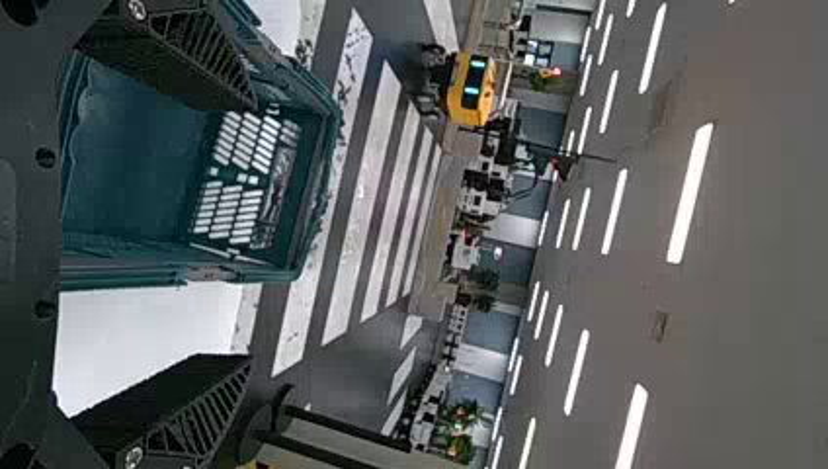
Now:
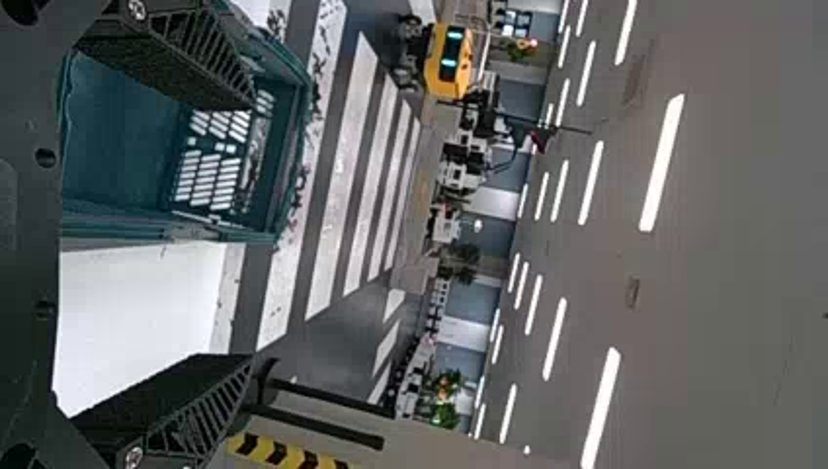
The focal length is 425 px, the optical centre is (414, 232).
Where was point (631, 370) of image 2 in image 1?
[660, 410]
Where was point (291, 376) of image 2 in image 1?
[306, 403]
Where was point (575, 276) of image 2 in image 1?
[598, 307]
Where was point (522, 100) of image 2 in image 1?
[543, 127]
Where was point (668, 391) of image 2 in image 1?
[701, 436]
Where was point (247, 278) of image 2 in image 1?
[265, 303]
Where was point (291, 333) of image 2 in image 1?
[308, 358]
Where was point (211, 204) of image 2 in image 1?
[231, 237]
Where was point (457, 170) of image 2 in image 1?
[478, 197]
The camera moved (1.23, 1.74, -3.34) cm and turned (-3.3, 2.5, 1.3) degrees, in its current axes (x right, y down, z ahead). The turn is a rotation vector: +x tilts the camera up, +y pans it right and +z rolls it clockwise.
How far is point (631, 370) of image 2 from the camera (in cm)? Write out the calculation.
Same point in image 1: (660, 410)
Lens distortion: small
Corrected for the turn = (660, 410) rotated by (3.3, -2.5, -1.3) degrees = (634, 373)
Disparity in x = 634 − 631 = 3 px, too small to triangulate
Estimated depth ≈ 359.6 cm
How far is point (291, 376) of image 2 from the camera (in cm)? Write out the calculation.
Same point in image 1: (306, 403)
Lens distortion: small
Corrected for the turn = (306, 403) rotated by (3.3, -2.5, -1.3) degrees = (292, 380)
Disparity in y = 380 − 376 = 4 px, too small to triangulate
Estimated depth ≈ 330.6 cm
